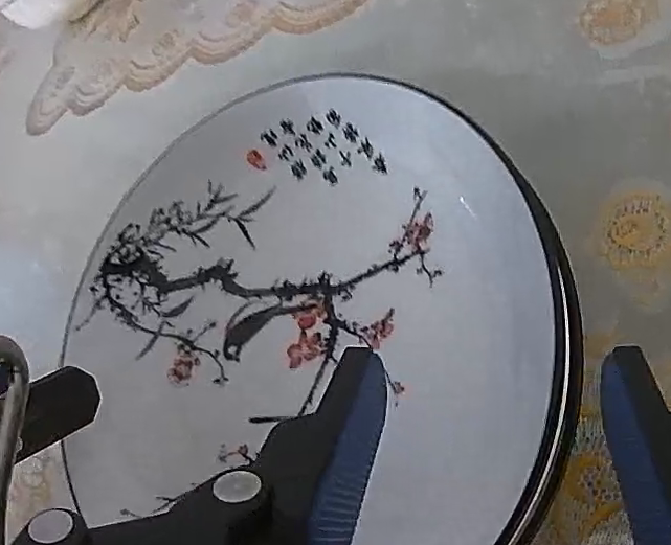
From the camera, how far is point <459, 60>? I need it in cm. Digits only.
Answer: 24.0
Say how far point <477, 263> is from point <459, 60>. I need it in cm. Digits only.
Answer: 10.7
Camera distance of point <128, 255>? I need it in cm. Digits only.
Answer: 23.6
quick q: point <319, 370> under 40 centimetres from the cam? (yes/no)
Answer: yes
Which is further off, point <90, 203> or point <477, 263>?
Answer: point <90, 203>
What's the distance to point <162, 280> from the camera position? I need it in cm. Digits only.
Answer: 23.8
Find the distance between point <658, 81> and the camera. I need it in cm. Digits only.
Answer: 19.2
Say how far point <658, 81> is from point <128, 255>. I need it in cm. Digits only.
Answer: 20.2
